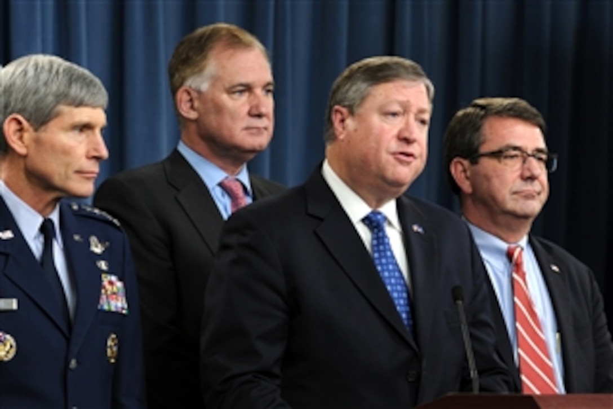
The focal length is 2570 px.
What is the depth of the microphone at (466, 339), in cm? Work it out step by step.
Edges: (456, 286), (476, 392)
Actual span parallel to the image plane ≈ 24.1 cm
Span in the image = sqrt((476 - 456)^2 + (392 - 286)^2) = 108 px
Depth = focal length * actual span / span in the image = 2570 * 24.1 / 108 = 573.5 cm
